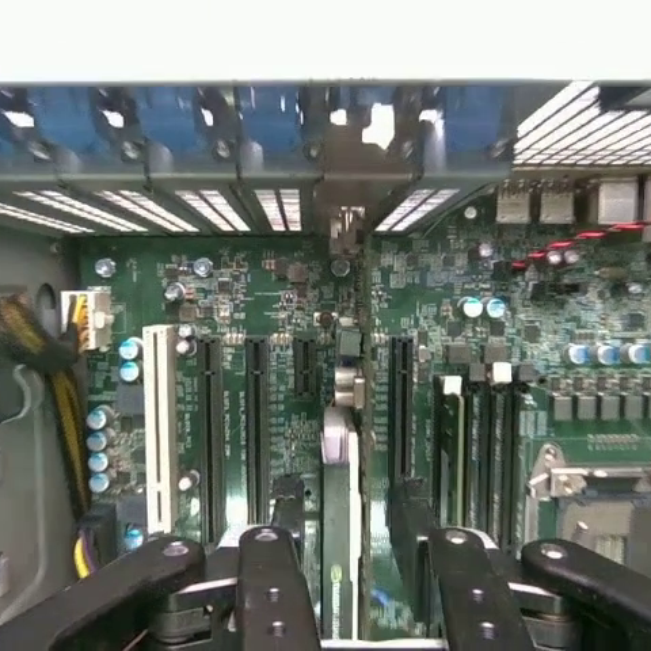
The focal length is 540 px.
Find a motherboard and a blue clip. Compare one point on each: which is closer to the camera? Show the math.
Motherboard: pixel (540, 356), depth ≈ 23.1 cm
Blue clip: pixel (69, 121), depth ≈ 10.6 cm
Compare the depths: 10.6 < 23.1
Closer to the camera: blue clip
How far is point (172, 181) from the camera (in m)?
0.123
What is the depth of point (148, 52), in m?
0.077
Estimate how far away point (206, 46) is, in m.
0.077
